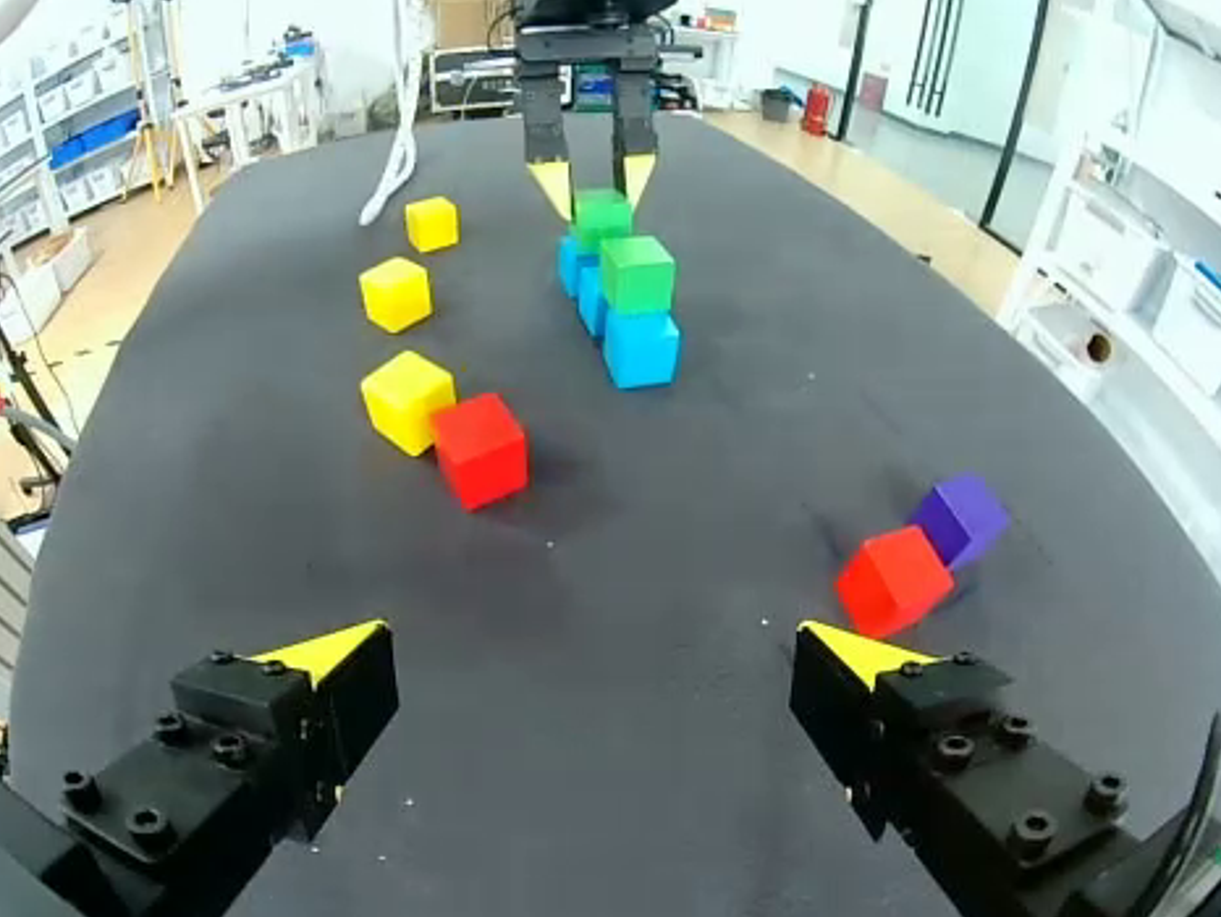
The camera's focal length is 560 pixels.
Prompt: Which side of the purple cube at x=960, y=514 is the green cube at x=640, y=271 on in the image, left or right?
Response: left

Prompt: Picture the camera frozen in place: which way must the yellow cube at x=407, y=389 move to reach the horizontal centre of the image?
Response: right

Prompt: Which horizontal direction in the frame leads the purple cube at x=960, y=514 to the red cube at x=478, y=436?
Response: left

Prompt: can you tell me if the red cube at x=478, y=436 is down or up from the green cube at x=640, y=271 in the picture?
Response: down

Prompt: To get the purple cube at x=960, y=514 to the green cube at x=640, y=271, which way does it have to go in the frame: down or up?
Response: up

